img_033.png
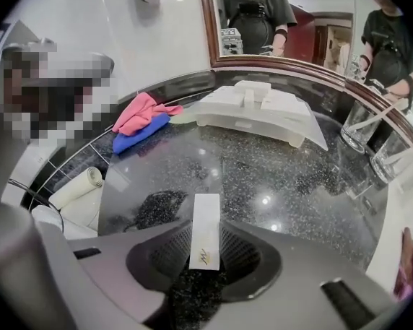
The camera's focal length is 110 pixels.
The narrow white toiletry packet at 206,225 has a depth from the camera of 10.6cm.
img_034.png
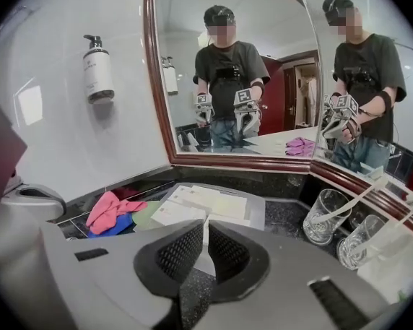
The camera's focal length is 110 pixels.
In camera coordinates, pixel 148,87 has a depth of 22.8cm.
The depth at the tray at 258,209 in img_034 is 22.2cm.
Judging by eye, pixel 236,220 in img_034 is 19.5cm from the camera.
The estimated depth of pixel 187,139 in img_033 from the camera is 21.0cm.
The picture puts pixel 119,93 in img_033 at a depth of 22.6cm.
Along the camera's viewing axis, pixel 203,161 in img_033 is 16.8cm out.
